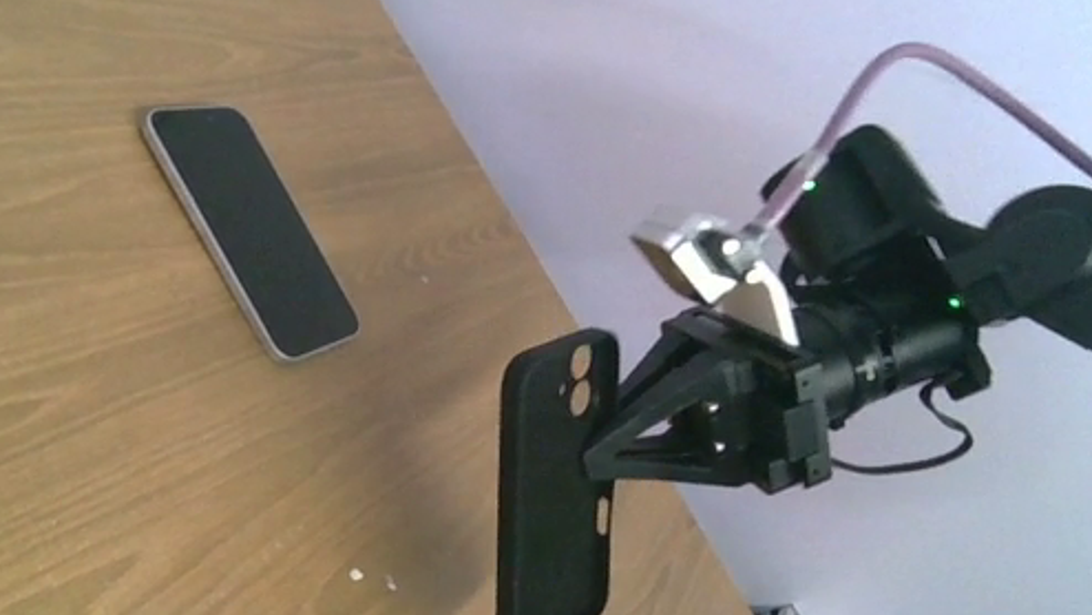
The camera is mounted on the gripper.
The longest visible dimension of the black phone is 15 cm.
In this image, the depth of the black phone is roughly 46 cm.
